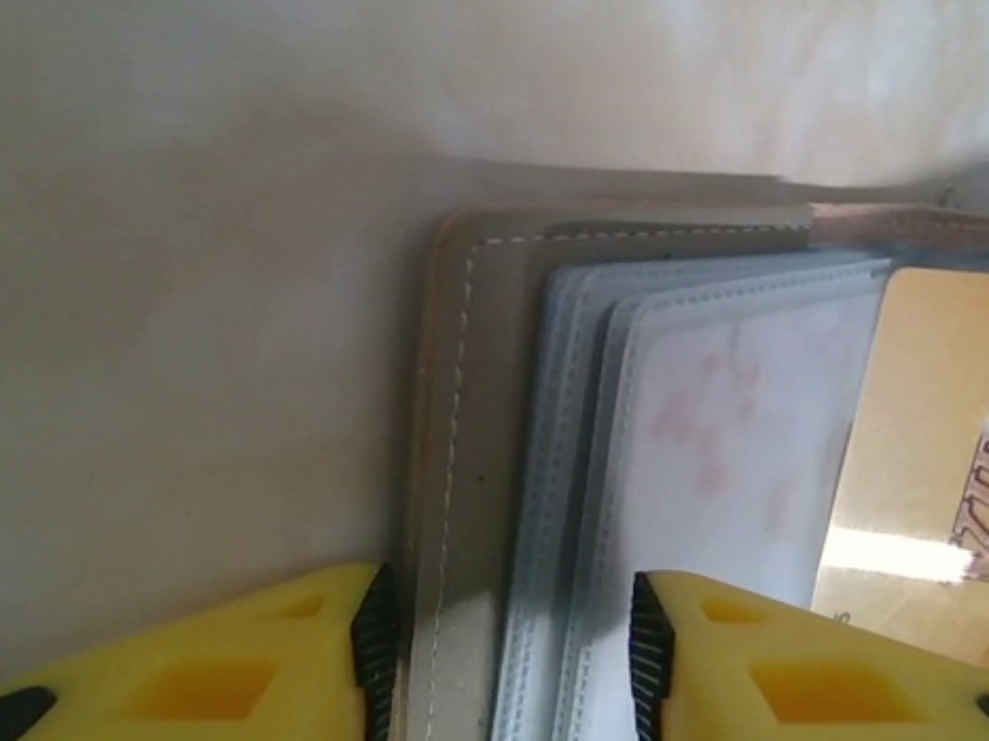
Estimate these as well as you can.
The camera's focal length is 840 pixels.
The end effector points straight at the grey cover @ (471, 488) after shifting 0.5 cm to the left and 1.3 cm up.
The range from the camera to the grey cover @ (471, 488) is 9.2 cm.
